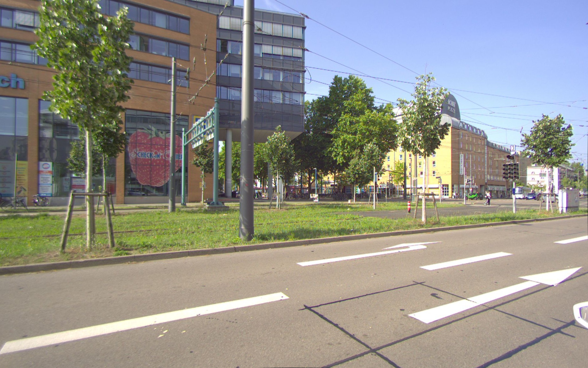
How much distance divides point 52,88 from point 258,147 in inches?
2456

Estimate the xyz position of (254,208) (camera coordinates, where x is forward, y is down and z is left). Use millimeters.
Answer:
(20979, 1510, 2887)

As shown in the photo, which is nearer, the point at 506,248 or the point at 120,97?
the point at 120,97

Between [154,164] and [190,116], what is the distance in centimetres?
706

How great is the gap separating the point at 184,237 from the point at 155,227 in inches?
148

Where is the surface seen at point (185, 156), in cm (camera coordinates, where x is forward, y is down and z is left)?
(3718, -346, 1364)

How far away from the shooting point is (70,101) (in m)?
6.04

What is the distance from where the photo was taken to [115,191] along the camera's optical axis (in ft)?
109

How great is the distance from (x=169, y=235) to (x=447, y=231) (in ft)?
29.0

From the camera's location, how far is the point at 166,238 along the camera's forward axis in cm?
842

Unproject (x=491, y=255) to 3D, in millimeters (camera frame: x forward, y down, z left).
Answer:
(6568, 1449, -4245)

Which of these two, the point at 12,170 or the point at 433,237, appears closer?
the point at 433,237

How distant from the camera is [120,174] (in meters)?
33.6

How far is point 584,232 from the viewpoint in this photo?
33.2 ft

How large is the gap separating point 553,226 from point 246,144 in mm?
12042

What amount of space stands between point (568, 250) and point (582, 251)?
25 cm

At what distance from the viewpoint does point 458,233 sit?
9609mm

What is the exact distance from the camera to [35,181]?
30.5 m

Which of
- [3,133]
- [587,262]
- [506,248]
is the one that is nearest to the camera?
[587,262]

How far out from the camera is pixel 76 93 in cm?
619

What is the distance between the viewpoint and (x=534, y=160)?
61.2ft

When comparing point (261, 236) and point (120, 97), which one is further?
point (261, 236)

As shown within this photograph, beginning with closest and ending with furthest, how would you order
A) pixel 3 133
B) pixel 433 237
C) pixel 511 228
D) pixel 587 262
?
pixel 587 262 → pixel 433 237 → pixel 511 228 → pixel 3 133
